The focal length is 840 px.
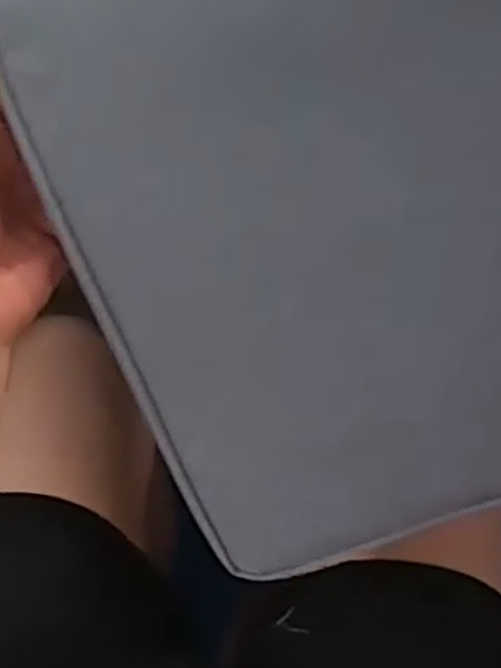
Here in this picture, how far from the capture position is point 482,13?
1.046ft

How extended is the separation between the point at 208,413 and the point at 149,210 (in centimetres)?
9.0

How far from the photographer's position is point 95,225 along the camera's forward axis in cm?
34.8

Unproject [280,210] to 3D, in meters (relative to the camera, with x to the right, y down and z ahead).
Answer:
(0.011, -0.049, 0.353)

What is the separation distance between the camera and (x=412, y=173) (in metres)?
0.340

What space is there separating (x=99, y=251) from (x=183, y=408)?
0.252ft

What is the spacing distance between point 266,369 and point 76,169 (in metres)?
0.114

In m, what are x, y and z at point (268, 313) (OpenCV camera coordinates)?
(0.006, -0.007, 0.362)

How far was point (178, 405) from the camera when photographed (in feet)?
1.208

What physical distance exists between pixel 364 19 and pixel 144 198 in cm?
10.5

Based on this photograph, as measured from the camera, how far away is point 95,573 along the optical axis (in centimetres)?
48.7

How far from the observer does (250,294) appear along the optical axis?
14.20 inches

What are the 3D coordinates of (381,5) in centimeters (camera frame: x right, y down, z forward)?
(4.5, -11.6, 32.6)

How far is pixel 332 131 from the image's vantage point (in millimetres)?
343

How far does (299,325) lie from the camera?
0.360m

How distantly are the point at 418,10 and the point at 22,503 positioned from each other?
1.144 feet

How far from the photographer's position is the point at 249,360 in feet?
1.200
